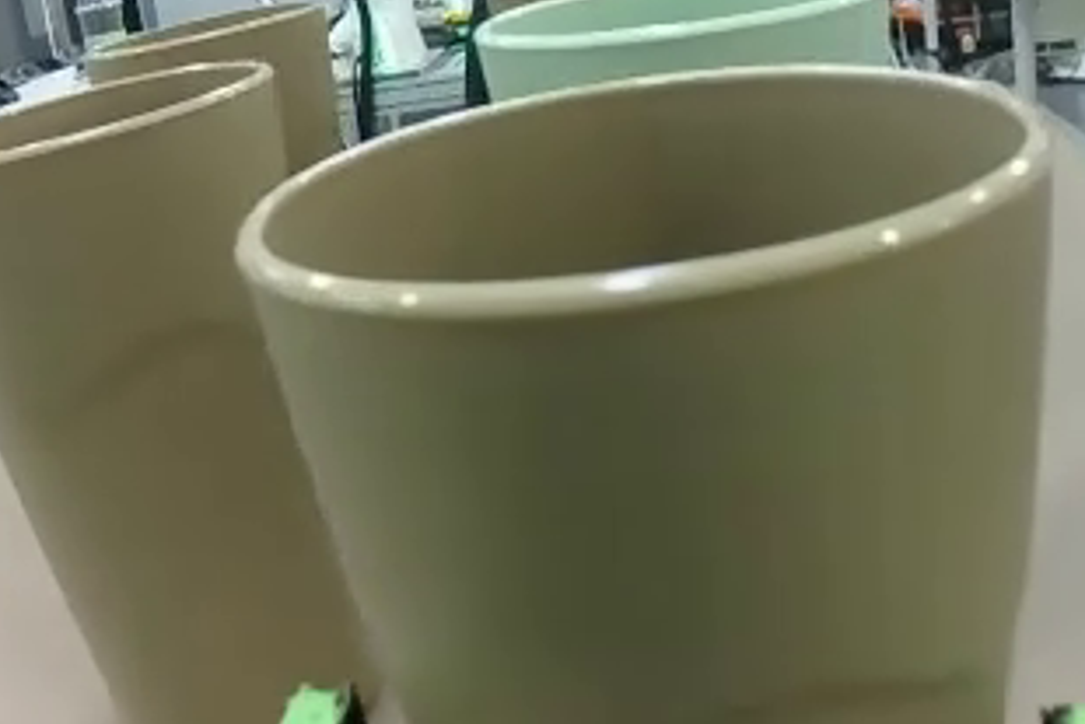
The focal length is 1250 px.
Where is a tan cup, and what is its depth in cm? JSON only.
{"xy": [624, 351], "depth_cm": 9.4}
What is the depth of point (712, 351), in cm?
9.4
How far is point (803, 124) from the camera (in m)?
0.157
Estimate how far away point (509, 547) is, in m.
0.105
